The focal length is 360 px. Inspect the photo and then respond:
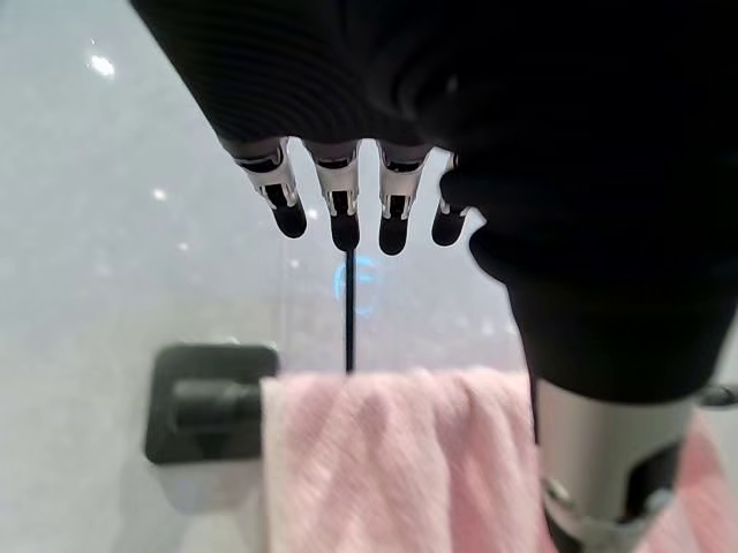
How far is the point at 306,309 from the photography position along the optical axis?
0.845 feet

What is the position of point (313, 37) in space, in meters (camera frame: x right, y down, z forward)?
(-0.010, -0.043, 0.060)

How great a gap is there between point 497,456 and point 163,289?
23.4 centimetres

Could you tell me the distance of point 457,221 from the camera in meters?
0.160

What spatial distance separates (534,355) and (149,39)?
0.345 m

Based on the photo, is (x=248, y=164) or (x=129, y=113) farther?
(x=129, y=113)

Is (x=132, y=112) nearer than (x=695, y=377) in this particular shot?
No

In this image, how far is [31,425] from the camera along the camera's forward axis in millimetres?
194

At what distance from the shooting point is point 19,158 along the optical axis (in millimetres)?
221

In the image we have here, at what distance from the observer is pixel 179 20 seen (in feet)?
0.198

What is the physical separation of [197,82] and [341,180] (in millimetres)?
75

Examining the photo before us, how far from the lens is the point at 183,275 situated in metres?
0.238

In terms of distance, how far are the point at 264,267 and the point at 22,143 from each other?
0.163 metres

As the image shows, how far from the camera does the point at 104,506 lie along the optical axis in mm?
195

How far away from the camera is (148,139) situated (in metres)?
0.251

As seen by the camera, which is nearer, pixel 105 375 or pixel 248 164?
pixel 248 164

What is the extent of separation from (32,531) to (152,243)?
0.169m

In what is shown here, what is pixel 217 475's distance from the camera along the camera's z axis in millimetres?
215

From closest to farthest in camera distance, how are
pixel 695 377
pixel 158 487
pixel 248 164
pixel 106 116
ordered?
1. pixel 695 377
2. pixel 248 164
3. pixel 158 487
4. pixel 106 116

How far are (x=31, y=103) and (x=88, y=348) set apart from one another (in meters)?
0.165

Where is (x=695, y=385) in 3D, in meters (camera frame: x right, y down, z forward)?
(0.047, 0.013, 0.052)

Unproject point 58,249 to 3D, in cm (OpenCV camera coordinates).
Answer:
(-19.2, -2.9, 21.8)

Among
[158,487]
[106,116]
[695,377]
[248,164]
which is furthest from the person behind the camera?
[106,116]
